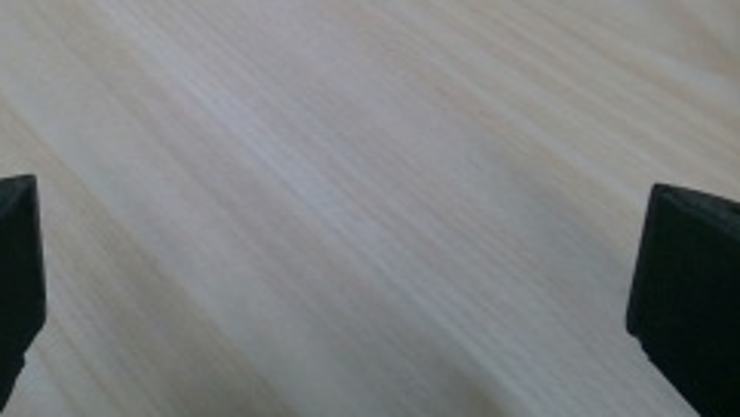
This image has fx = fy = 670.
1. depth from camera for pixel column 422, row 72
16.1 centimeters
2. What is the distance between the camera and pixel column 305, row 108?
15.3 centimeters
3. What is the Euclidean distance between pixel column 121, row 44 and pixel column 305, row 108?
4.9 centimeters
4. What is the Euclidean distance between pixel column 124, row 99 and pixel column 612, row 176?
11.1 centimeters
